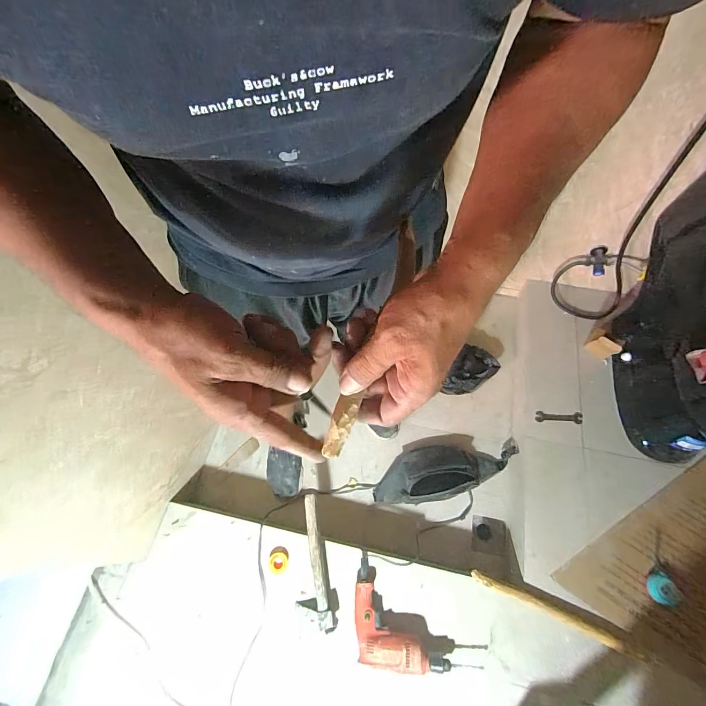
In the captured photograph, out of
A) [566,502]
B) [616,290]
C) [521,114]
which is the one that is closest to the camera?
[521,114]

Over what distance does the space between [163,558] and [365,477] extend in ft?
1.953

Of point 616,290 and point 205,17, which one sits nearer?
point 205,17

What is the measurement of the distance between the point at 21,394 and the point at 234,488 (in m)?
0.686

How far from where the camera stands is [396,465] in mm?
1132

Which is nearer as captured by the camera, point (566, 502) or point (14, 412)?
point (14, 412)

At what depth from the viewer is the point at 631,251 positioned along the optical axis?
105.4cm

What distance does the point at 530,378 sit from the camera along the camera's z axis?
1142 mm

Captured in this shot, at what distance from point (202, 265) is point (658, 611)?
1289 millimetres

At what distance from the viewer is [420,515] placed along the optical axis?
3.523 ft

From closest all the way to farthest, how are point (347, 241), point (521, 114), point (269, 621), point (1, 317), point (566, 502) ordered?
point (521, 114) < point (347, 241) < point (1, 317) < point (269, 621) < point (566, 502)

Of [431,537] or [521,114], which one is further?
[431,537]

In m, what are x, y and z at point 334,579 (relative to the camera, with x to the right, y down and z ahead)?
(-0.048, 0.587, 0.908)

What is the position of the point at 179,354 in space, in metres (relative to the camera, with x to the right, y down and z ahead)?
(-0.110, 0.001, 0.224)

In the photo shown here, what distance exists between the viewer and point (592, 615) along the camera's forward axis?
0.874 m

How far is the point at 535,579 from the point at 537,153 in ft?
3.406

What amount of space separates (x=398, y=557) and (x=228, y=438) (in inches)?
26.01

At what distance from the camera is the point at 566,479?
1.016 metres

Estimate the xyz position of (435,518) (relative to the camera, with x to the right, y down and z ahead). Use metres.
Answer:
(0.252, 0.508, 1.072)

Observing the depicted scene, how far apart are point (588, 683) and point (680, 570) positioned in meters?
0.369

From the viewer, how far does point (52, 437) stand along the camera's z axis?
0.611 metres

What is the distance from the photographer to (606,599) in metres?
0.889

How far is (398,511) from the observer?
3.539 feet
